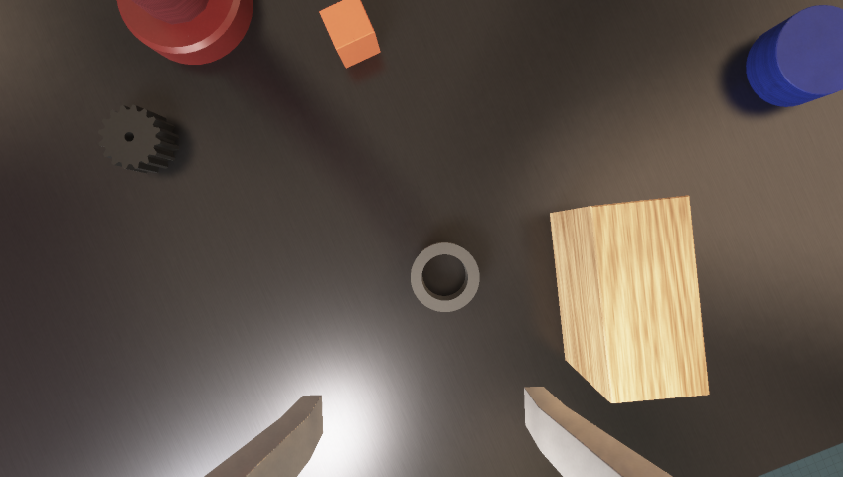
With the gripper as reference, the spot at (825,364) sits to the right.
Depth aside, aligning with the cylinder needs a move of 0.246 metres right and 0.187 metres up.
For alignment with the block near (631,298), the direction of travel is right.
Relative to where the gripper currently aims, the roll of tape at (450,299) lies 0.020 metres right and 0.027 metres up.
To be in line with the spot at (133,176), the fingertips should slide 0.218 metres left.
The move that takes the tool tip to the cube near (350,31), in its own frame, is 0.047 metres left, 0.207 metres up and 0.095 metres forward.
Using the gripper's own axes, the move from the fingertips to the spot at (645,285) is 0.120 metres right, 0.044 metres up and 0.048 metres forward.
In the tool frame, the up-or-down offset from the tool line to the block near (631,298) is 0.037 metres up.
